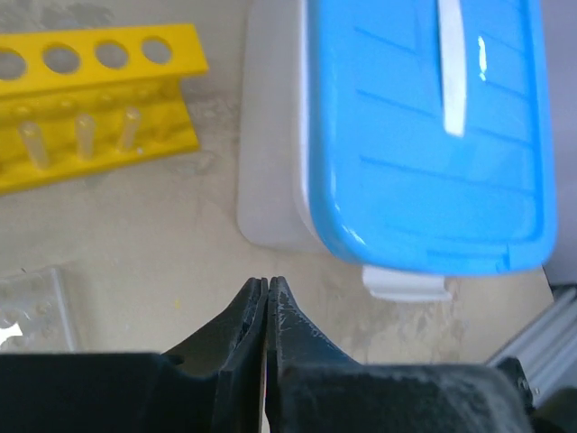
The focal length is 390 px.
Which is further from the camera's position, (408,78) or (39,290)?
(39,290)

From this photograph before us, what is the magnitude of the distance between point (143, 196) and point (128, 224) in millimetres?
29

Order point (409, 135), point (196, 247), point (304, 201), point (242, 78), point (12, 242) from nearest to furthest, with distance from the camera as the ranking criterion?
point (304, 201) < point (409, 135) < point (12, 242) < point (196, 247) < point (242, 78)

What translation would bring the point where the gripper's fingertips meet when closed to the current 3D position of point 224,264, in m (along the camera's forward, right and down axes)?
(0.228, -0.054, 0.021)

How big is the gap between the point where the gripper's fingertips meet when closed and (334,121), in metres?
0.118

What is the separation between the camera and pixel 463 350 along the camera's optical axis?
0.502 metres

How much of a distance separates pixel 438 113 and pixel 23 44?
0.278 meters

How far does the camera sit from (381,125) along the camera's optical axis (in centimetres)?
24.3

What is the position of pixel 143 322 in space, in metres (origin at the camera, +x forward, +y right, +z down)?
(0.334, -0.125, 0.092)

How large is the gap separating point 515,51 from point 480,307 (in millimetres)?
337

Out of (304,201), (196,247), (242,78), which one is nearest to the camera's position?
(304,201)

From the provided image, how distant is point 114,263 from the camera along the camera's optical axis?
0.332 meters

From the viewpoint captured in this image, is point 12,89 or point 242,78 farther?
point 242,78

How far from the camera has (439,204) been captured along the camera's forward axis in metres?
0.256

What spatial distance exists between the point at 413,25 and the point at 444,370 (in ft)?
0.966

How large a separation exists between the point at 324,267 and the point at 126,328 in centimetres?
20.6

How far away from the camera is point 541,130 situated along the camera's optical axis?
32.2 centimetres

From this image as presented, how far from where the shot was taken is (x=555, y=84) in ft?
1.840

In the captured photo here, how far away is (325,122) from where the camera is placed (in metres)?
0.227

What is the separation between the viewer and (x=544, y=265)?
0.660 meters

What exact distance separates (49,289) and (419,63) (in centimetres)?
32.8

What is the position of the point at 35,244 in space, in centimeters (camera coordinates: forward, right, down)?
(30.7, -20.2, 2.3)

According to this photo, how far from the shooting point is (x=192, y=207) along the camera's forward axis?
1.216 ft

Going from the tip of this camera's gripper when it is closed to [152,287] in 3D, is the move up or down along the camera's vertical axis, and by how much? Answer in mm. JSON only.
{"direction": "down", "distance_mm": 37}

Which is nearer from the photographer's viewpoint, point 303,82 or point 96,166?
point 303,82

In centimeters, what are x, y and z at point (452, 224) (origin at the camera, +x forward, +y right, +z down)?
(25.7, 10.9, 0.5)

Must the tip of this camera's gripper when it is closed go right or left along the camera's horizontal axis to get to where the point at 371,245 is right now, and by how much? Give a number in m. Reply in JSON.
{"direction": "right", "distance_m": 0.055}
